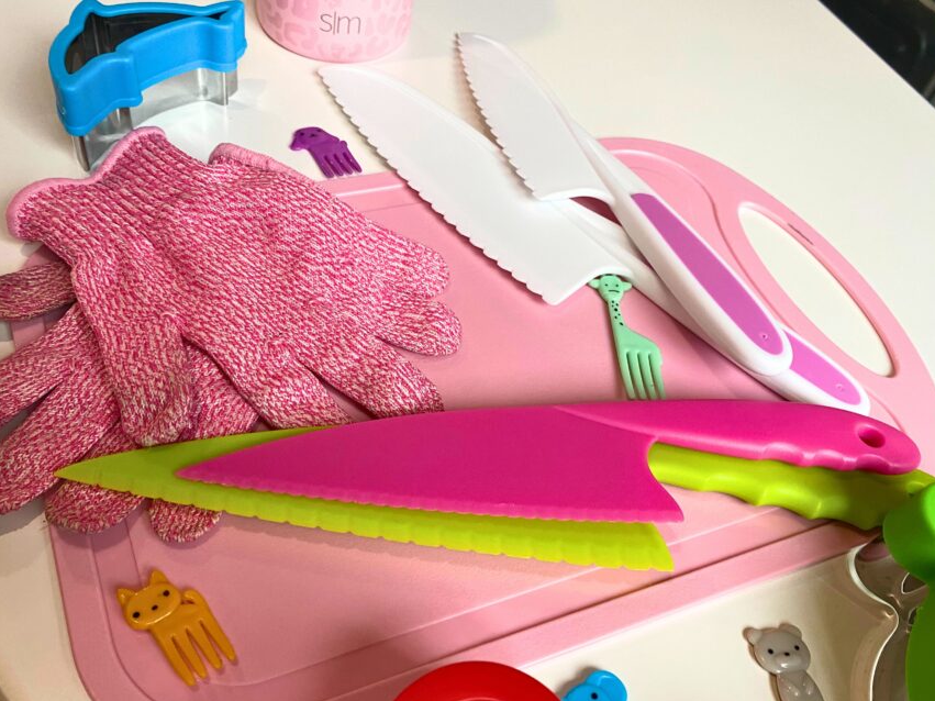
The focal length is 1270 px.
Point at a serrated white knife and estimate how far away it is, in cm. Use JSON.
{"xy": [534, 223], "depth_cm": 47.6}
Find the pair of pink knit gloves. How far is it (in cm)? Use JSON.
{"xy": [182, 323], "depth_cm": 40.4}
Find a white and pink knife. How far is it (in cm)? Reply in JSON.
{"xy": [564, 220], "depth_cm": 48.0}
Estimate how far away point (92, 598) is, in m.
0.37
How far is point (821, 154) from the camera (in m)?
0.57
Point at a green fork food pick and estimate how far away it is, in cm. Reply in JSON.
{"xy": [631, 344], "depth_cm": 45.2}
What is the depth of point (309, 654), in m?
0.37
